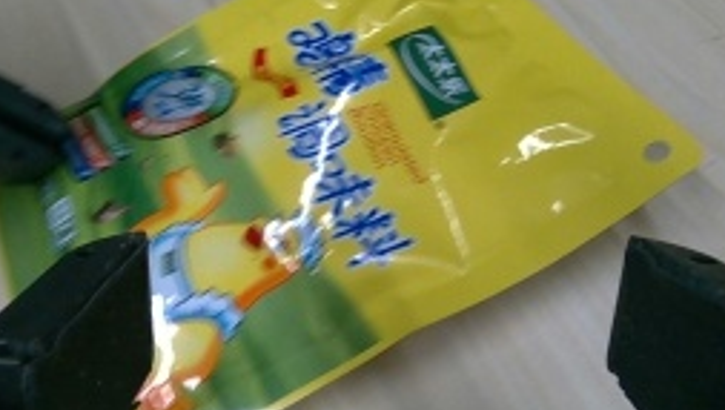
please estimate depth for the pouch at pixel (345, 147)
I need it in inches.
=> 7.7 inches.
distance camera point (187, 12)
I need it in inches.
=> About 10.3 inches.
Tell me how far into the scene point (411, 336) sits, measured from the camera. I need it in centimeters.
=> 18.9 centimeters, roughly.
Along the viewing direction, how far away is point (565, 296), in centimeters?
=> It's about 19.0 centimeters away.
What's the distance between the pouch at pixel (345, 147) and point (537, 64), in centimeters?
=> Close to 7.1 centimeters.
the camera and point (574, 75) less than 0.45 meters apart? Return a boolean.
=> true
